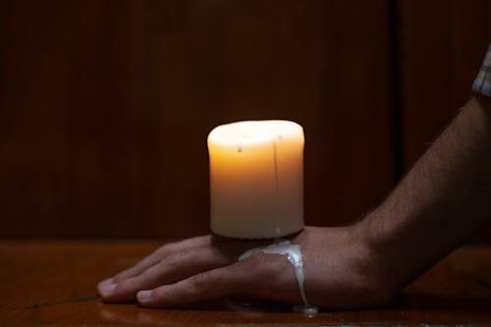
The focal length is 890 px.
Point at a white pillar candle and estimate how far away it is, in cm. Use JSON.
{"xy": [256, 179], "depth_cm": 60.1}
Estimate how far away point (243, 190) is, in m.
0.603
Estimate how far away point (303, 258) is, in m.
0.598
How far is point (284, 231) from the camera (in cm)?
61.3
